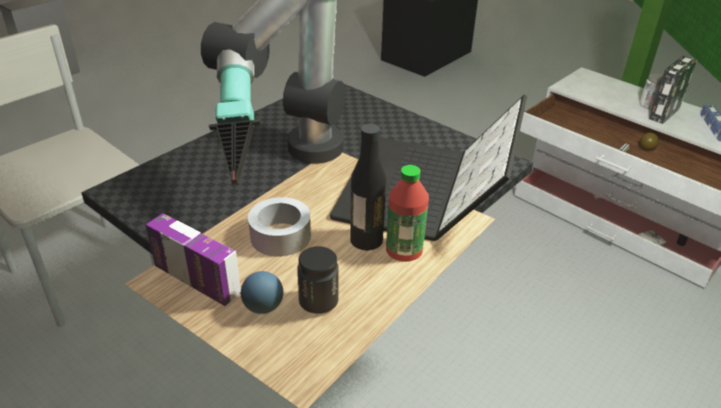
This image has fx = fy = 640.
1. From the camera's viewpoint, is point (x=635, y=213) closer in than the bottle located at (x=406, y=217)? Answer in JSON.
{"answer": false}
2. Taking 60 cm as the threshold, is the box located at (x=194, y=258) beyond it from the camera? Answer in JSON.
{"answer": true}
3. Distance between point (x=635, y=213) and the bottle located at (x=406, y=217) please
Measure in centimeters. Answer in JSON.
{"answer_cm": 202.9}
4. Compute the depth of point (x=445, y=192) in camera coordinates. Measure in centimeters. Answer in JSON.
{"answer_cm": 125.7}
